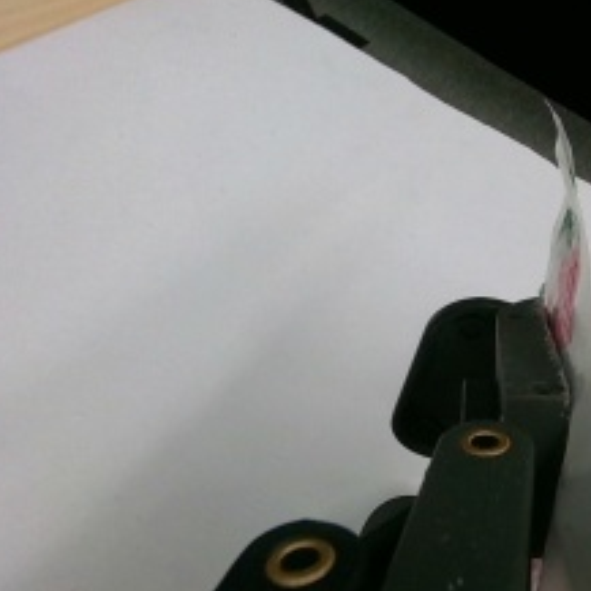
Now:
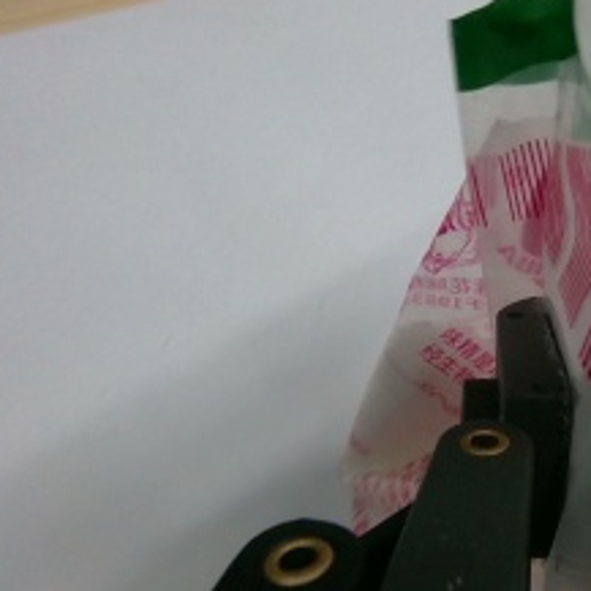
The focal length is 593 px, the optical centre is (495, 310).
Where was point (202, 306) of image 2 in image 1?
out of view
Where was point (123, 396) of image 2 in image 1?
out of view
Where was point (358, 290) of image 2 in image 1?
out of view
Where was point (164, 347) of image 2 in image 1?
out of view
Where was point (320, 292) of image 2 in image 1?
out of view
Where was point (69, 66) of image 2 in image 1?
out of view
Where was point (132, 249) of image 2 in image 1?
out of view
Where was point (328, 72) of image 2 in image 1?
out of view
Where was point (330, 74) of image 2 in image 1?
out of view
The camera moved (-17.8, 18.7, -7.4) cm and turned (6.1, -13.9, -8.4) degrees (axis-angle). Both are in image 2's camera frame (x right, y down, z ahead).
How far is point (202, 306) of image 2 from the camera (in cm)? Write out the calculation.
Match in image 1: out of view, so can't triangulate
Depth by eye ≈ 22.9 cm
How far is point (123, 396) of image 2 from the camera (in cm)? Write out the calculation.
Match in image 1: out of view, so can't triangulate
Depth by eye ≈ 20.1 cm
